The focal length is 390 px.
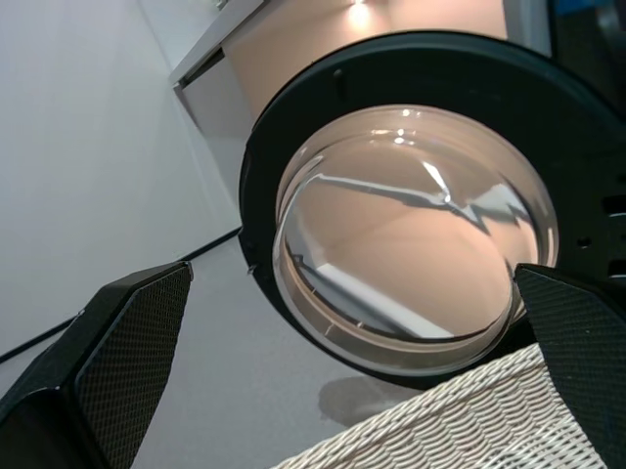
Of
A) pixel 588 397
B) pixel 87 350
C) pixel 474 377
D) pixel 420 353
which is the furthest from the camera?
pixel 420 353

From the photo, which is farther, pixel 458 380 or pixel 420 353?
pixel 420 353

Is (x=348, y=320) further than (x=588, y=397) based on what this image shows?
Yes

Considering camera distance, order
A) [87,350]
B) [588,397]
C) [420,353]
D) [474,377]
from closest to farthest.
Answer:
[87,350] < [588,397] < [474,377] < [420,353]

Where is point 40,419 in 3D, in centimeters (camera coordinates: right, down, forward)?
(-4.2, 2.8, 5.9)

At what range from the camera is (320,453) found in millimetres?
247

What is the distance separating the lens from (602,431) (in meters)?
0.09

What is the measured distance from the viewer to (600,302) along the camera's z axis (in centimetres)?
8.9

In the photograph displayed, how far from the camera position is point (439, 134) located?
12.72 inches

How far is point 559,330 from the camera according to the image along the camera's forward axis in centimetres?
10.5

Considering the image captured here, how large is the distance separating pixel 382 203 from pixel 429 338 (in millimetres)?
146

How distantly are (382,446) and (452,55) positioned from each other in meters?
0.29

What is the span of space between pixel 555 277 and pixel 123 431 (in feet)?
0.38

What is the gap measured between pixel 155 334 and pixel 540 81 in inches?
12.47

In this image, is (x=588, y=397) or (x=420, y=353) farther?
(x=420, y=353)

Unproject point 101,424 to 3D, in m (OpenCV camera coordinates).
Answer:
(-0.037, 0.033, 0.067)

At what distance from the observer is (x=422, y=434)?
0.871ft

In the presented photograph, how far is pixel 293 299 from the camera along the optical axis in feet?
1.44

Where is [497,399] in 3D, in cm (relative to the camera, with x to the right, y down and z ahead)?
(13.9, 12.1, 28.5)

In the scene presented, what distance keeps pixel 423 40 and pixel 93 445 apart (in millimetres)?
329

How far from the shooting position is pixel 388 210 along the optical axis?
369 millimetres

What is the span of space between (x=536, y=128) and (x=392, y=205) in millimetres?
132

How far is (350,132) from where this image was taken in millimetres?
353
